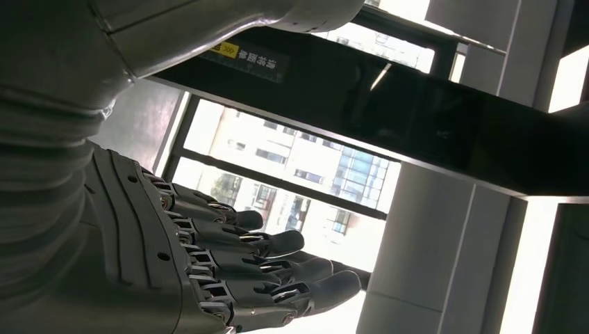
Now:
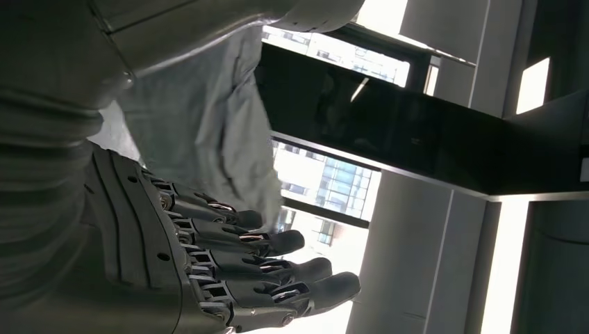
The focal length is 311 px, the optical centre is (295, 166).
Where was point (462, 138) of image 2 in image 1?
[498, 132]
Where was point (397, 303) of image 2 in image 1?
[412, 296]
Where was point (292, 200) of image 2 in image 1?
[306, 189]
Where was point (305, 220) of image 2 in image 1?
[320, 209]
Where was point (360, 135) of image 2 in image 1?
[386, 127]
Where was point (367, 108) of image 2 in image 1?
[394, 98]
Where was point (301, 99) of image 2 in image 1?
[324, 87]
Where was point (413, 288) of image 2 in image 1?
[429, 282]
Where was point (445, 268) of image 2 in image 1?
[464, 263]
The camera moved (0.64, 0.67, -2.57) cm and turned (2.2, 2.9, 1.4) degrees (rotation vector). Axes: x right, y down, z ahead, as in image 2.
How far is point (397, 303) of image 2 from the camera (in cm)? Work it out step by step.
Match in image 1: (412, 296)
Lens distortion: small
With the camera's turn undone = (412, 296) rotated by (-2.2, -2.9, -1.4) degrees = (399, 305)
Disparity in x = 399 - 397 = 2 px, too small to triangulate
Estimated depth: about 211.0 cm
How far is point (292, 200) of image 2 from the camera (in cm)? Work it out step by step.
Match in image 1: (306, 189)
Lens distortion: small
With the camera's turn undone = (306, 189) rotated by (-2.2, -2.9, -1.4) degrees = (291, 201)
Disparity in x = 291 - 292 = -1 px, too small to triangulate
Estimated depth: about 240.6 cm
